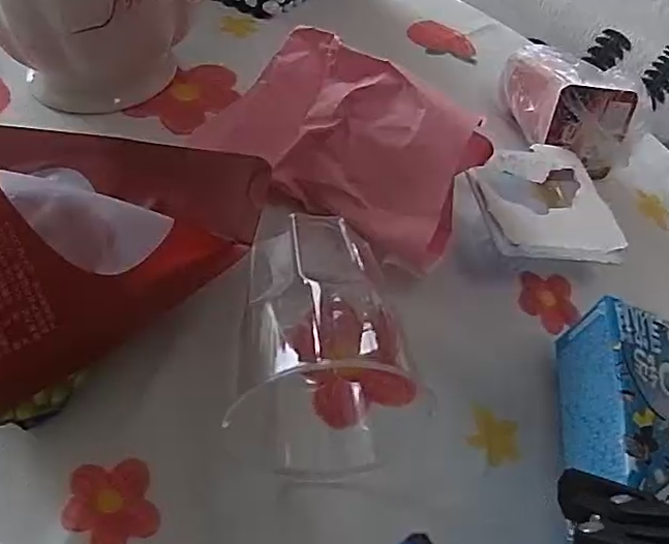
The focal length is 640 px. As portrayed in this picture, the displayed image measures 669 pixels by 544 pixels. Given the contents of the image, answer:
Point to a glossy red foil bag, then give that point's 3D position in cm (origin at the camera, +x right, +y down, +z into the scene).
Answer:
(72, 262), at (-8.3, -0.5, 19.2)

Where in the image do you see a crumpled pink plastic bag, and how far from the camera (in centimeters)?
[361,127], 26.0 centimeters

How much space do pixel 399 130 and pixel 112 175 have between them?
0.120 m

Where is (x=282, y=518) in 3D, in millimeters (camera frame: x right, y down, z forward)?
(-16, 84, 206)

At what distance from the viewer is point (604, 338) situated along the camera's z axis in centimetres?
23.1

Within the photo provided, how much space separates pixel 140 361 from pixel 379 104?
14.0cm

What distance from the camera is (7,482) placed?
0.191m

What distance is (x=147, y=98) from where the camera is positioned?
12.78 inches

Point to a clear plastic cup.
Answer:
(322, 357)

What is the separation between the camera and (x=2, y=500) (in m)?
0.186

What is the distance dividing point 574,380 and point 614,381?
0.027m

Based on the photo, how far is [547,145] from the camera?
0.324m

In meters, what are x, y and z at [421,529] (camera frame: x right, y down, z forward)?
(0.034, 0.090, 0.214)

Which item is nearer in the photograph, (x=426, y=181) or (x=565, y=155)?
(x=426, y=181)

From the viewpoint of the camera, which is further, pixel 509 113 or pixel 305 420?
pixel 509 113

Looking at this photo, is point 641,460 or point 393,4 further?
point 393,4

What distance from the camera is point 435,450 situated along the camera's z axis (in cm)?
23.5

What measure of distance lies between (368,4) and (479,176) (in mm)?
211

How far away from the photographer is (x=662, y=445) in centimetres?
20.7

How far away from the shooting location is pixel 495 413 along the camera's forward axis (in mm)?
251

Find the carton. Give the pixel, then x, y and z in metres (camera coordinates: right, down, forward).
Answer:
(636, 388), at (0.115, 0.038, 0.217)
